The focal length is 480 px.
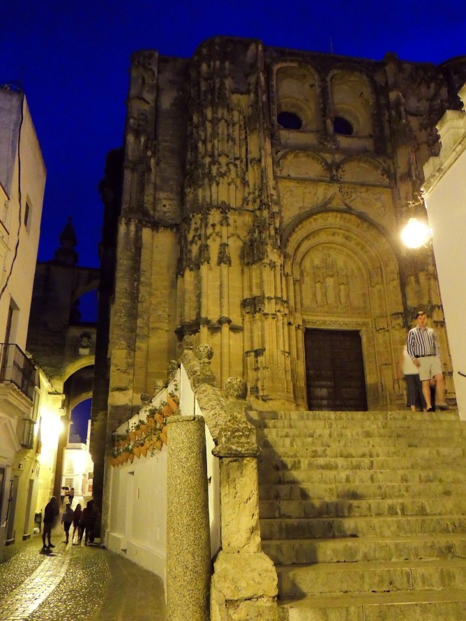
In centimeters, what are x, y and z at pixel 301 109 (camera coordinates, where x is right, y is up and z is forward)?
(274, 801, 1965)

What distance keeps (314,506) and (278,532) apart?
2.14 feet

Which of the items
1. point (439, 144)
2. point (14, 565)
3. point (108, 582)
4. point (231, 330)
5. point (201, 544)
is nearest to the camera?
point (201, 544)

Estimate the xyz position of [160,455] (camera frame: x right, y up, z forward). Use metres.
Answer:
(-1.29, -2.59, 8.54)

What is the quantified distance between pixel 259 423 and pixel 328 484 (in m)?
2.04

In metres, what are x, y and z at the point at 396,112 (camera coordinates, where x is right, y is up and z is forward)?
(6.19, 7.48, 18.62)

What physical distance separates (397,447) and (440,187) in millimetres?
5239

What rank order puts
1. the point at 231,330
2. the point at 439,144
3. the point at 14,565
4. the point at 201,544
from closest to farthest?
the point at 201,544
the point at 14,565
the point at 231,330
the point at 439,144

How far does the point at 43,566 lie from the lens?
10243 millimetres

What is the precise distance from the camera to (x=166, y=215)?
697 inches

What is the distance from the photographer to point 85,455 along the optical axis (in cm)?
5348

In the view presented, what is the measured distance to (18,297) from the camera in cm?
1268

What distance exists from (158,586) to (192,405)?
9.87ft

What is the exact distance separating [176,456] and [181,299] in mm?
11755

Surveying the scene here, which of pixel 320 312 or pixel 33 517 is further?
pixel 33 517

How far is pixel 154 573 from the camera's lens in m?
8.24

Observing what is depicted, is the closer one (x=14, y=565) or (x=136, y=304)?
(x=14, y=565)

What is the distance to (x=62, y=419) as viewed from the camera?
87.9ft

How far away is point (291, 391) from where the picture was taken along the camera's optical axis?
14.6 metres

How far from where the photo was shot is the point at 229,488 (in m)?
4.04

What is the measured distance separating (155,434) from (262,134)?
39.8 feet

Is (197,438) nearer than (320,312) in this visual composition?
Yes

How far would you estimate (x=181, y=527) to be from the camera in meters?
3.92
